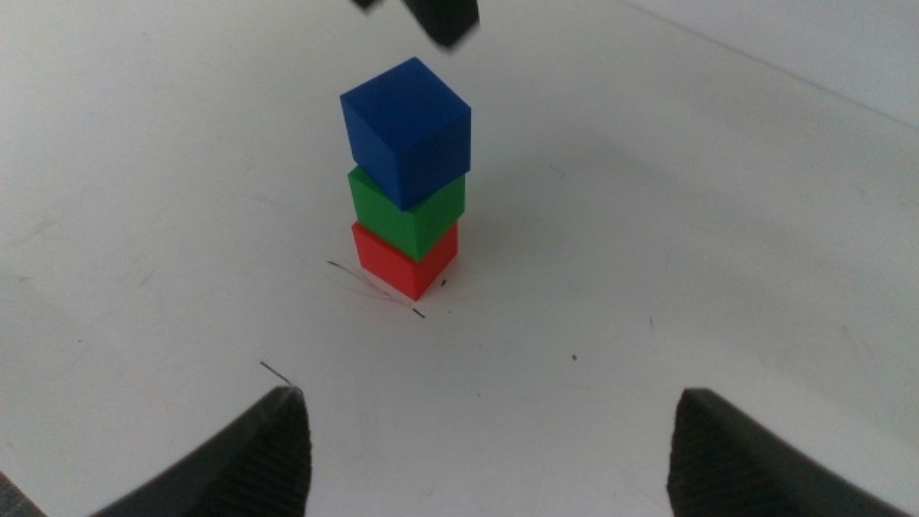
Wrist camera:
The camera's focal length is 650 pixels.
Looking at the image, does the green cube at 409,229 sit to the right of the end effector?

No

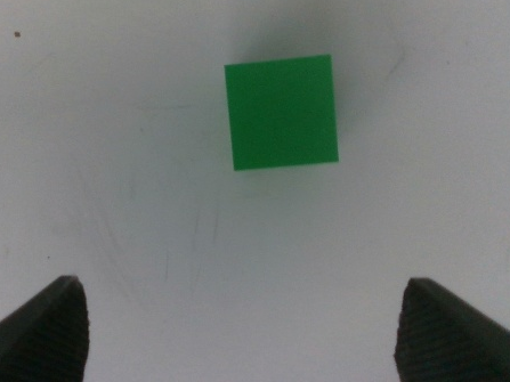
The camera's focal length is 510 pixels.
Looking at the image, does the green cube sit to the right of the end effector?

Yes

